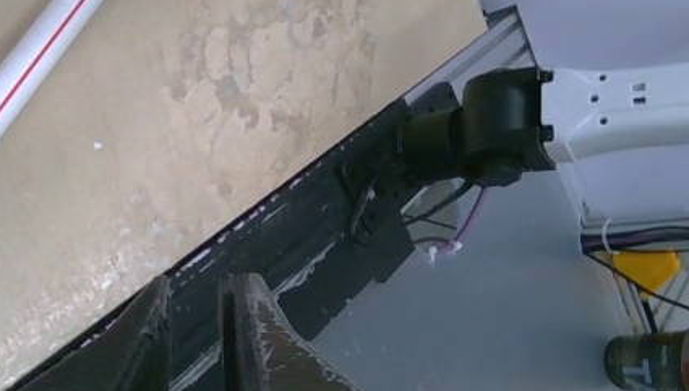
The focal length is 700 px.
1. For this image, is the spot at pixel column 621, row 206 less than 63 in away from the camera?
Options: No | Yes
Yes
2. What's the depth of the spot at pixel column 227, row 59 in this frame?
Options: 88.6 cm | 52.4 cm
52.4 cm
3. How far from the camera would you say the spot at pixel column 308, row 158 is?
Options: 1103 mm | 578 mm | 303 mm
578 mm
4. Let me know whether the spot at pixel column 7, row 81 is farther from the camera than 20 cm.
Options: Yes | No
Yes
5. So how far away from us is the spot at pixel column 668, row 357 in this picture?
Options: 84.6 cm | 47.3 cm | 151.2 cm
84.6 cm
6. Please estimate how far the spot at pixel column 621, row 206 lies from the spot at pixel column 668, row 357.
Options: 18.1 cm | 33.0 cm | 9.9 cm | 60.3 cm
18.1 cm
